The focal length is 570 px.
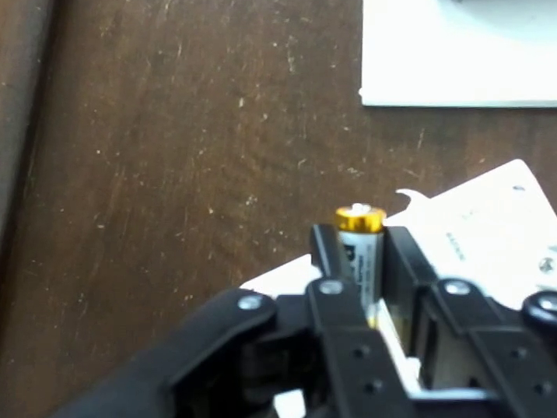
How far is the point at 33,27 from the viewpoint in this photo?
0.820 feet

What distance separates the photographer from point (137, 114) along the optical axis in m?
0.25

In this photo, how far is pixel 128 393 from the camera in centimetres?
9.2

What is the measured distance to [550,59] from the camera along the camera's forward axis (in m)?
0.24

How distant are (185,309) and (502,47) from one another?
17.3 cm

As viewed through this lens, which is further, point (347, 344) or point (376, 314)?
point (376, 314)

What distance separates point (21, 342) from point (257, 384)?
0.15 meters

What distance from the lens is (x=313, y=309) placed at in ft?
0.40

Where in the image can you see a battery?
(362, 257)

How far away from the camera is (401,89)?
0.811 feet

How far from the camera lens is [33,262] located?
0.794 ft

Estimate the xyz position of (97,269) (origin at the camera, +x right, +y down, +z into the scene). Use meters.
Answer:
(-0.077, 0.026, 0.241)

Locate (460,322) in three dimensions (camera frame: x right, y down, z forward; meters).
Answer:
(0.035, 0.022, 0.113)

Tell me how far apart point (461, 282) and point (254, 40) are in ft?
0.54

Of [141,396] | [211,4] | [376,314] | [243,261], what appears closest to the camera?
[141,396]

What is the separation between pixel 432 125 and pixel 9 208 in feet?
0.61

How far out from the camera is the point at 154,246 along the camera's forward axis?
241 mm

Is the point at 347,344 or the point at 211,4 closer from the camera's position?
the point at 347,344
